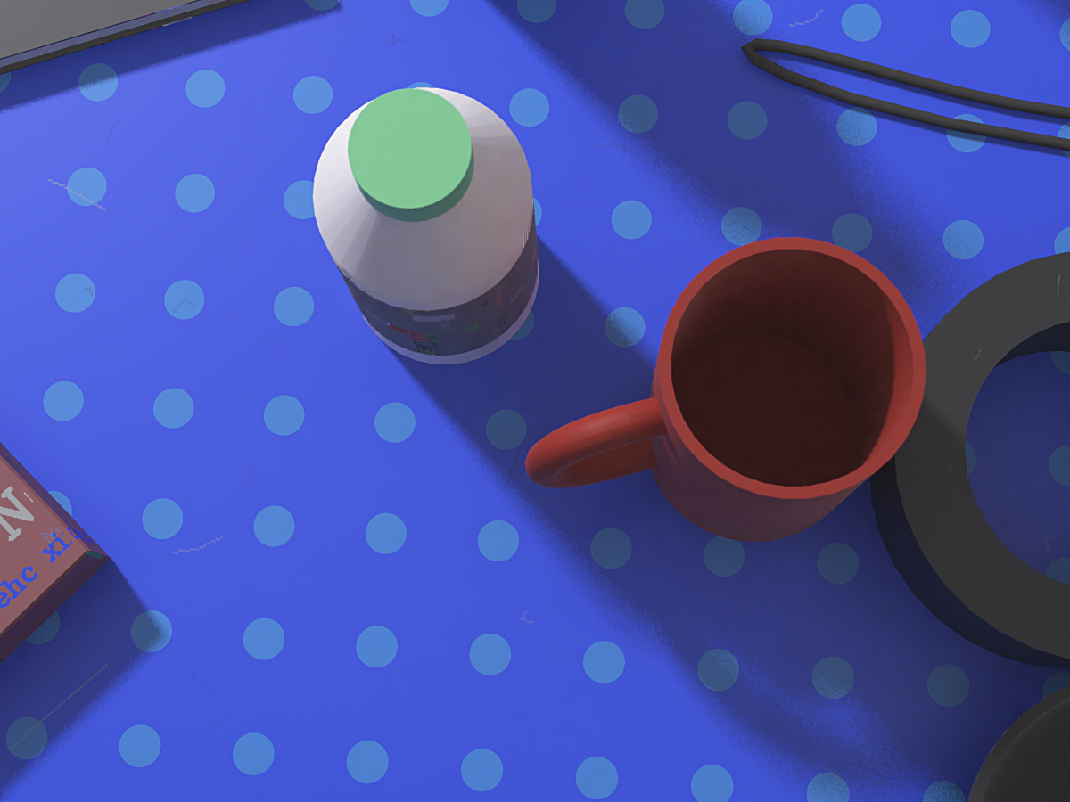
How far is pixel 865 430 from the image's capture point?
0.567 metres

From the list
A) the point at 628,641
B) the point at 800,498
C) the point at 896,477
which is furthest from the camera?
the point at 628,641

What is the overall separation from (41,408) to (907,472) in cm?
26.0

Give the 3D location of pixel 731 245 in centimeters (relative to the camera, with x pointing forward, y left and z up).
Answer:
(60.7, -6.0, 4.8)

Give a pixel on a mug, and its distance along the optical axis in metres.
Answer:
(761, 393), 0.595 metres

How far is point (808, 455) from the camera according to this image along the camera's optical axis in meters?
0.591

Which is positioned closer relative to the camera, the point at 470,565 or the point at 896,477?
the point at 896,477

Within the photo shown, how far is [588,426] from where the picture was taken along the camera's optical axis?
0.502 m

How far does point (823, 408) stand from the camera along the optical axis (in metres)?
0.594

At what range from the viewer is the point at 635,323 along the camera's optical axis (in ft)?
1.979

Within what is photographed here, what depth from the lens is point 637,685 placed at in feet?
1.920

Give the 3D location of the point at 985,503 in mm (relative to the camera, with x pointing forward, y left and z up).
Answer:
(592, -135, -31)

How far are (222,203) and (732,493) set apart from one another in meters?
0.205

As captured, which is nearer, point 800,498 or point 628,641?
point 800,498

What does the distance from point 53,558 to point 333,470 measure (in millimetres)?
86

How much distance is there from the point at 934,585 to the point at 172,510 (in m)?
0.226

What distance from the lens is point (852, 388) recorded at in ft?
1.904

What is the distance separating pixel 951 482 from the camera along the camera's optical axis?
0.545m
